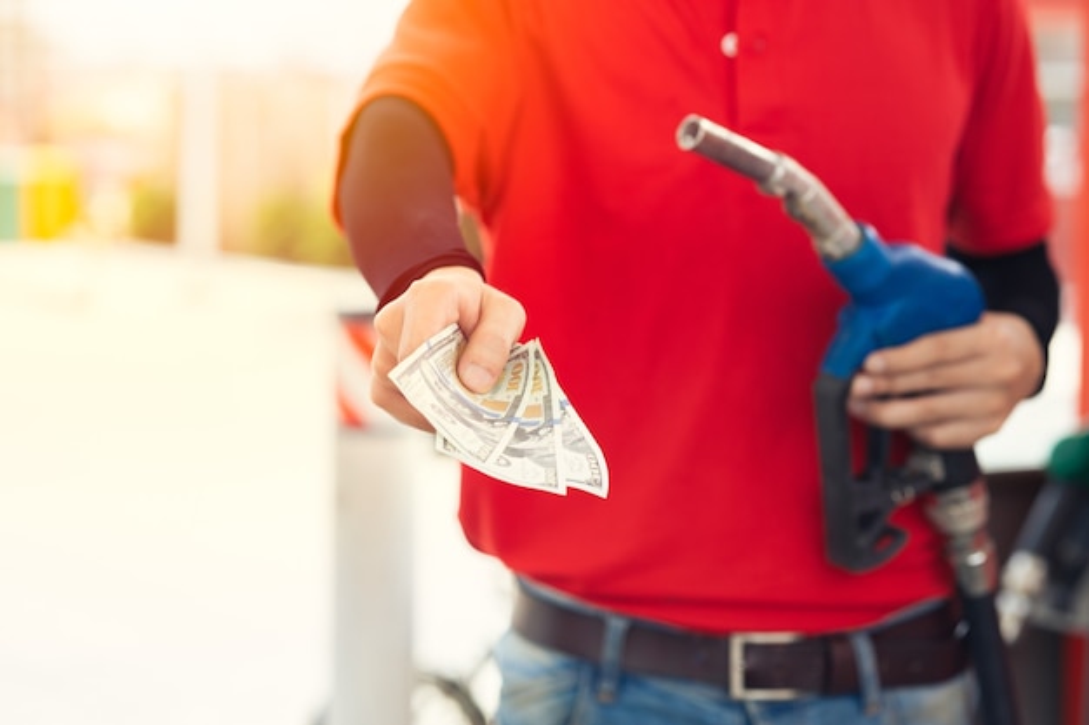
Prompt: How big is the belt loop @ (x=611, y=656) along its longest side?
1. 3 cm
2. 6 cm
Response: 2

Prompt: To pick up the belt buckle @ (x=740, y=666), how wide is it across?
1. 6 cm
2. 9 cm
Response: 1

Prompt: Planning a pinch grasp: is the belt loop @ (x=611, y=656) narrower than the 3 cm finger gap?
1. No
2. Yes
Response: 2

